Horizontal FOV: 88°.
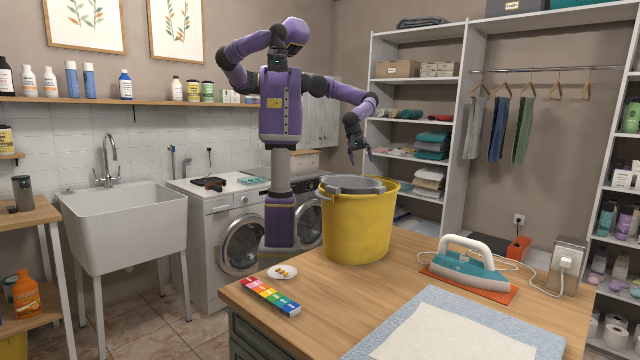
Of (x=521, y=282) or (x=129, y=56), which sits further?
(x=129, y=56)

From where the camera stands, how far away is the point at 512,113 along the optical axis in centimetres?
252.1

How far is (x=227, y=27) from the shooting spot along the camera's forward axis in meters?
2.65

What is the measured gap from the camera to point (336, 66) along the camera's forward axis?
3578 millimetres

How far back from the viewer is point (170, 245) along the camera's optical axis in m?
2.00

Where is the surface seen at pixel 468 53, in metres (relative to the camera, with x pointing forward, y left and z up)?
(2.352, -1.045, 0.890)

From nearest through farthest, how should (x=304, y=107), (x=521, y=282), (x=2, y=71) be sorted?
(x=521, y=282) < (x=2, y=71) < (x=304, y=107)

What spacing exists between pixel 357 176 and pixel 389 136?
2.03m

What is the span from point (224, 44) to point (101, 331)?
2.12 meters

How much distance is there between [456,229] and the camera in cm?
282.4

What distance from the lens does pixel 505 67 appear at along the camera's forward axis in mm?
2510

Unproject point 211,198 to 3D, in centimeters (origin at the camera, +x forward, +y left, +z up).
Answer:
(223.7, 72.6, -12.4)

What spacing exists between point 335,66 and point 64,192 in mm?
2658

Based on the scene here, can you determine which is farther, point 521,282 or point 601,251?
point 601,251

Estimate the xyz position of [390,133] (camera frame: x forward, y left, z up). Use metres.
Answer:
(3.240, -0.683, 0.451)

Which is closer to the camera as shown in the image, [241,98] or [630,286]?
[630,286]

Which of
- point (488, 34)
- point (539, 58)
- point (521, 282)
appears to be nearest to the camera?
point (521, 282)

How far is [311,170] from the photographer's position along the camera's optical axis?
2.88 m

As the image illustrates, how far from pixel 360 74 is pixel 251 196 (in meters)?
1.81

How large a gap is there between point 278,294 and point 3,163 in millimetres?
1876

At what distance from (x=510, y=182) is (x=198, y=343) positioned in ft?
8.15

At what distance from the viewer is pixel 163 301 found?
2.43 meters

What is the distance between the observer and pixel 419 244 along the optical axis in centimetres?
139.8
